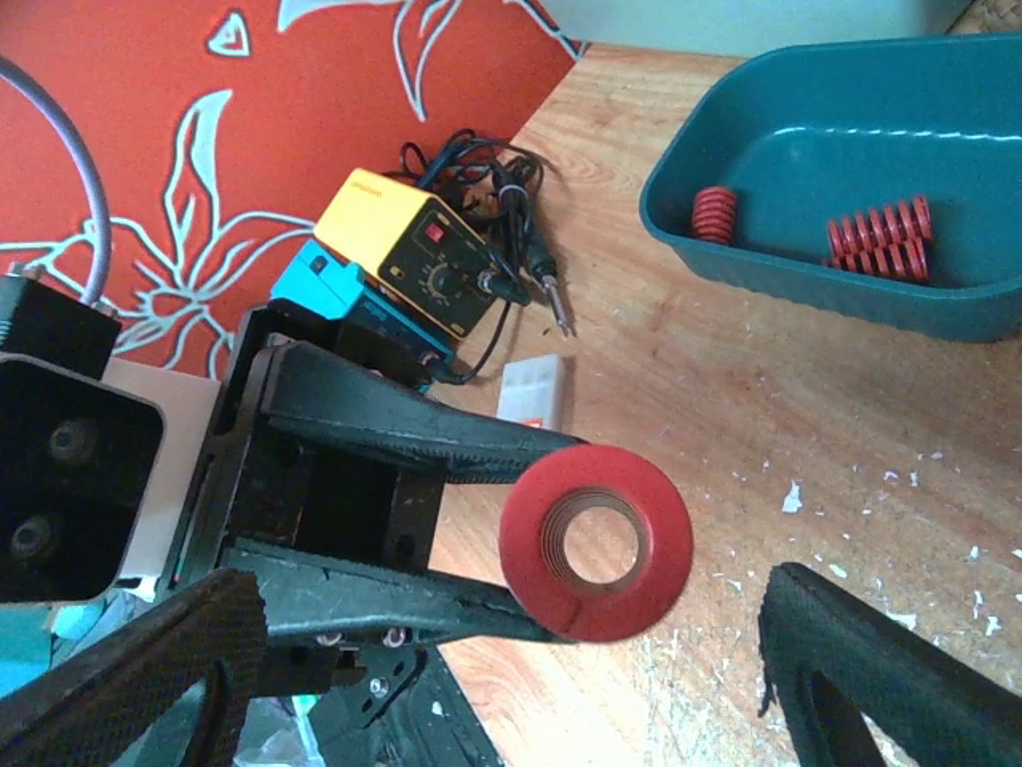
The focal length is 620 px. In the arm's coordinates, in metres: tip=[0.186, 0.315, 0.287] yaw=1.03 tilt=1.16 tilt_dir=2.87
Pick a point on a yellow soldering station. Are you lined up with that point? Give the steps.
Yellow soldering station: pixel (408, 256)
Going straight down, the gripper lands at: (511, 594)
Gap right in the image ≈ -0.209 m
Gap up in the image ≈ 0.342 m
Image right, in the arm's axes = (cos(yaw), sin(yaw)) = (cos(1.03), sin(1.03)) = (0.515, 0.857)
Image up, in the arm's axes = (-sin(yaw), cos(yaw)) = (-0.857, 0.515)
Move = gap right × image right + gap up × image up = -0.209 × (0.515, 0.857) + 0.342 × (-0.857, 0.515) = (-0.401, -0.003) m
Target = tip + move = (0.186, 0.315) + (-0.401, -0.003) = (-0.215, 0.312) m
Length of the move = √((-0.401)² + (-0.003)²) = 0.401 m
Lined up (within 0.02 m)? 0.401 ≥ 0.02, so no
